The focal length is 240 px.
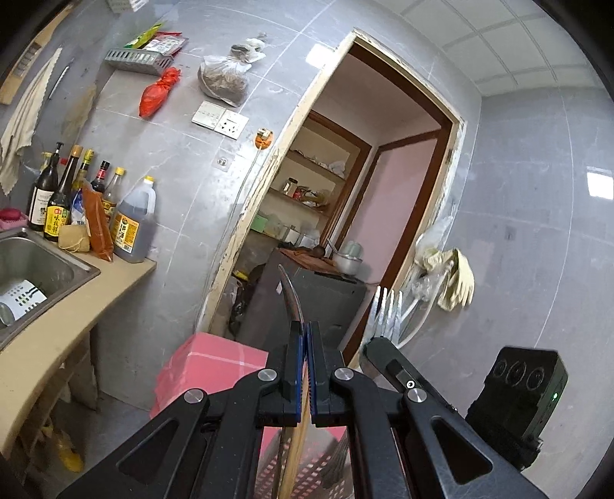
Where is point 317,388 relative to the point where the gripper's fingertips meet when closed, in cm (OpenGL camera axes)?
(0.5, -1.0, 5.0)

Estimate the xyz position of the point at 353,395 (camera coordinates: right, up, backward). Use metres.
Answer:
(0.018, -0.045, -0.074)

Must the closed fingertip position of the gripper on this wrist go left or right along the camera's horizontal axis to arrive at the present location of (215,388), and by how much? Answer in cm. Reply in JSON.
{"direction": "left", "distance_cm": 14.3}

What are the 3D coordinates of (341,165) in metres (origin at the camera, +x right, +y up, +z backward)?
(0.364, 0.976, -2.086)

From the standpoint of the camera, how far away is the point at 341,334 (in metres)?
1.424

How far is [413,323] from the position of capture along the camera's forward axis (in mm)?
946

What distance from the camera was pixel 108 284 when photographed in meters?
0.403

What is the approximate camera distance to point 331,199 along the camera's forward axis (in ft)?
7.147

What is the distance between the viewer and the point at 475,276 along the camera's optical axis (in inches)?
30.28

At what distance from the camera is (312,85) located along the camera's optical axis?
65.9cm

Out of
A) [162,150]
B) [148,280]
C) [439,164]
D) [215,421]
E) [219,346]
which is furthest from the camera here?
[439,164]

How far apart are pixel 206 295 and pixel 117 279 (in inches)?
13.24

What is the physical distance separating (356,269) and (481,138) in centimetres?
113.1

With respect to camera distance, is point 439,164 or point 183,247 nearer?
point 183,247

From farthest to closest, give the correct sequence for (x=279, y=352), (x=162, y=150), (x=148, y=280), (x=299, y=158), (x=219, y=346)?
(x=299, y=158) → (x=148, y=280) → (x=162, y=150) → (x=219, y=346) → (x=279, y=352)

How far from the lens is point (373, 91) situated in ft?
4.837

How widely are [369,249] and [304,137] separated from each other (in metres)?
1.233

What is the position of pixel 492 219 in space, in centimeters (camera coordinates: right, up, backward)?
(80.1, 20.5, -74.6)

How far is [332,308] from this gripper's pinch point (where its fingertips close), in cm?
125.8

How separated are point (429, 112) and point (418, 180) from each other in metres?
0.477

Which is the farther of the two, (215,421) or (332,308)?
(332,308)

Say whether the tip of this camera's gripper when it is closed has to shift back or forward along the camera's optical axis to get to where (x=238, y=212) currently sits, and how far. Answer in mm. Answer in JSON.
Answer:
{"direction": "forward", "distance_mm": 588}

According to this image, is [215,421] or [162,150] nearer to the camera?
[215,421]

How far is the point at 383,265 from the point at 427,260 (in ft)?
1.662

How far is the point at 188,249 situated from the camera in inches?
27.31

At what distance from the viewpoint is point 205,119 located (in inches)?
23.31

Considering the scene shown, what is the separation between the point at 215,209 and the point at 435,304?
943mm
